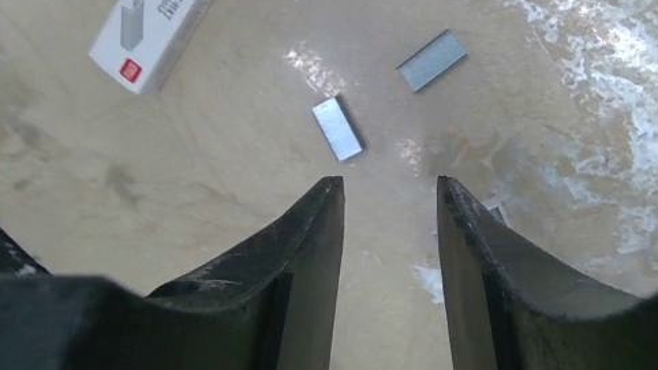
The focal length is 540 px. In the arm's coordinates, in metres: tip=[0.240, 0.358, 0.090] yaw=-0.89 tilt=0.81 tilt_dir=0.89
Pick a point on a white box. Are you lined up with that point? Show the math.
White box: at (156, 14)
Going straight down, the gripper lands at: (428, 151)
Error right in the image ~ -0.113 m
Error up in the image ~ 0.057 m
Image right, in the arm's axes = (cos(yaw), sin(yaw)) = (cos(-0.89), sin(-0.89)) = (0.629, -0.777)
Image up, in the arm's axes = (-sin(yaw), cos(yaw)) = (0.777, 0.629)
Move = error right * image right + error up * image up = -0.113 * (0.629, -0.777) + 0.057 * (0.777, 0.629) = (-0.027, 0.124) m
Goal = tip + move = (0.240, 0.358) + (-0.027, 0.124) = (0.213, 0.482) m
Length of the move = sqrt((-0.027)**2 + 0.124**2) = 0.127 m
Lined up (within 0.02 m)? 0.127 >= 0.02, so no
